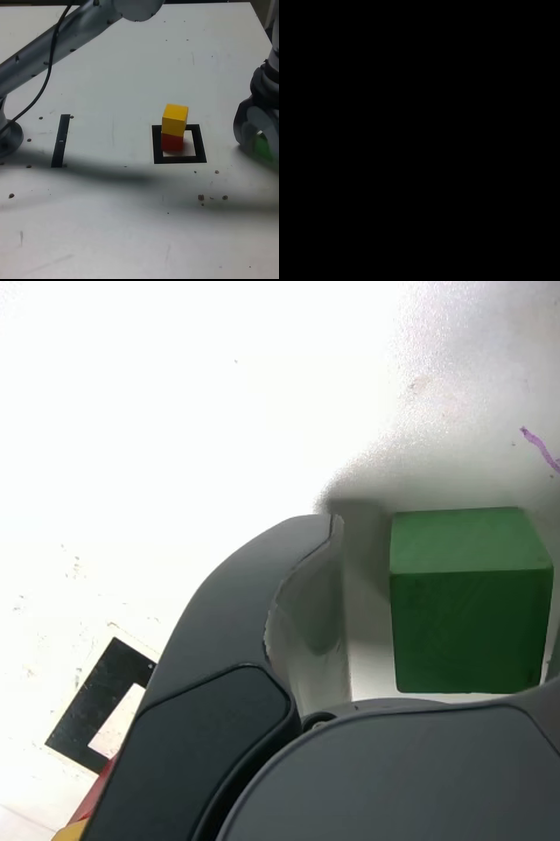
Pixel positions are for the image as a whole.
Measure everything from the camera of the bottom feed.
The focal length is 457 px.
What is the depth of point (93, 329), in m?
0.134
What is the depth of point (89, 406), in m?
0.146
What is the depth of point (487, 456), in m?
0.136
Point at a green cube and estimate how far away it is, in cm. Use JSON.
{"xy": [473, 602], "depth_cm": 11.5}
